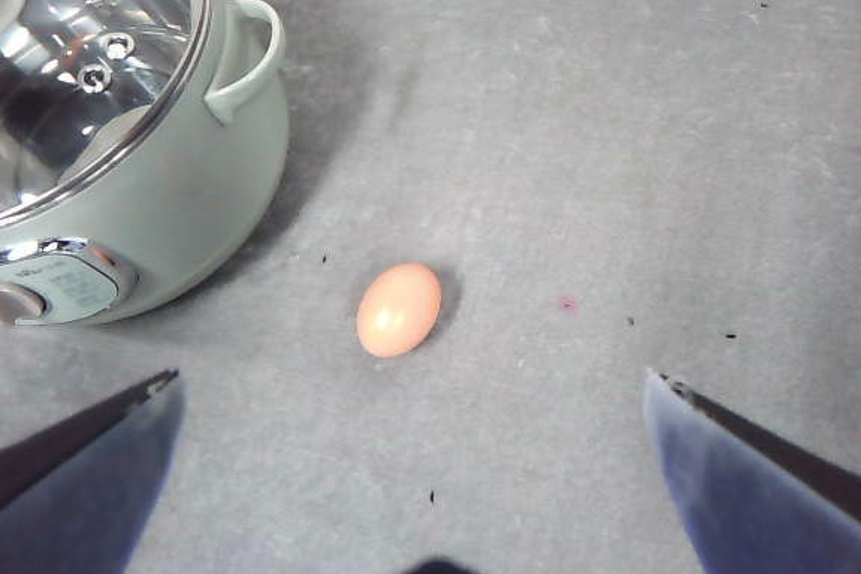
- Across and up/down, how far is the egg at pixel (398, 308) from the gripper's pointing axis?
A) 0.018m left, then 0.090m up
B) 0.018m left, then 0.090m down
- B)
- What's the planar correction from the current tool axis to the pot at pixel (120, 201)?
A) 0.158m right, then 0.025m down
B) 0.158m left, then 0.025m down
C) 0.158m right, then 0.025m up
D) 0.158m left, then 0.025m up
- B)
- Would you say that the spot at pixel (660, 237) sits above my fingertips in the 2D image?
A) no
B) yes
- B)
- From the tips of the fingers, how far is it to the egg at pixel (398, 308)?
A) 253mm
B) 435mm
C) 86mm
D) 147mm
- A)
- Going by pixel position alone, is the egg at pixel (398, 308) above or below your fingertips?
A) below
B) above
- B)
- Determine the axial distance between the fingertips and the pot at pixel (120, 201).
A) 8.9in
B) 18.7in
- A)
